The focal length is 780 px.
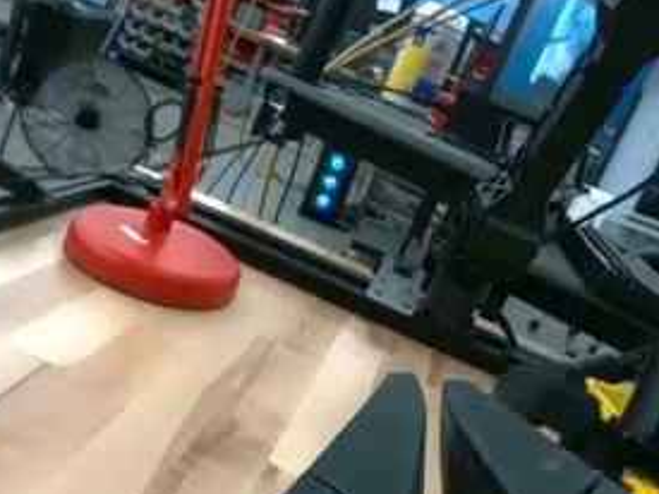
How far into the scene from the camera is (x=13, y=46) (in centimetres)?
368.7

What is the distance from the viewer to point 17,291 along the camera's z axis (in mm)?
522

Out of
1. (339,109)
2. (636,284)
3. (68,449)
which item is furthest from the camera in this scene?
(339,109)

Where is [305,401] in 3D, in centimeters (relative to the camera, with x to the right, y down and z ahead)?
(-1.6, 10.7, 53.2)

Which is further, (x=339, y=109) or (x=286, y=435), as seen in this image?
(x=339, y=109)

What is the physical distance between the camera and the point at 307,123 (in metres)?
1.170

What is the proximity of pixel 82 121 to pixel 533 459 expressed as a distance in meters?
3.384

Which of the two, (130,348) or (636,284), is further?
(636,284)

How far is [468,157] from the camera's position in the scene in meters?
1.009

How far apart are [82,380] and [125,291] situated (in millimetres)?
154

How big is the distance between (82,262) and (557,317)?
1.681 feet

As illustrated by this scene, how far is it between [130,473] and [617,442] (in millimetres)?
254

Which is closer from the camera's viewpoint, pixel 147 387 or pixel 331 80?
pixel 147 387

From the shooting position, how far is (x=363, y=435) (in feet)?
0.284

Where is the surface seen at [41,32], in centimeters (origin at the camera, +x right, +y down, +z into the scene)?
(-129.9, -96.9, 359.9)

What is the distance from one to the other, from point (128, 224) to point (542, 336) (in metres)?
0.475

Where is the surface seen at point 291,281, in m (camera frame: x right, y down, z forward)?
(-0.036, 0.034, 0.757)

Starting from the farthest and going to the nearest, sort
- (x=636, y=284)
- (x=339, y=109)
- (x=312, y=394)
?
1. (x=339, y=109)
2. (x=636, y=284)
3. (x=312, y=394)

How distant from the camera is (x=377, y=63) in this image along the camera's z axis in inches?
59.99

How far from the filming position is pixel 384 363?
65.1 centimetres

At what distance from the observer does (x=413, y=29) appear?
1.401m

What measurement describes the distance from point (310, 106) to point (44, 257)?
2.099 ft

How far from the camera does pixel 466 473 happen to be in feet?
0.285
